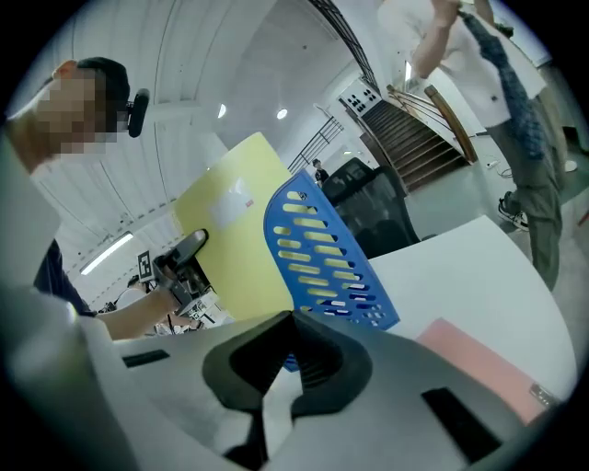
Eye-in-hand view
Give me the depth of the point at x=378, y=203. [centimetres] Looks like 69.8 centimetres.
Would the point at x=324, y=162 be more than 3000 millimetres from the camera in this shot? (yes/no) Yes
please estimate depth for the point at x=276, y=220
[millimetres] 191 millimetres, roughly.
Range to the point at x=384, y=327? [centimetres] Roughly 18.9 centimetres.
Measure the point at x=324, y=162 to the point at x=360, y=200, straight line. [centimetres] 599.1 centimetres
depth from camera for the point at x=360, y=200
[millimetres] It's roughly 765 millimetres from the lens.
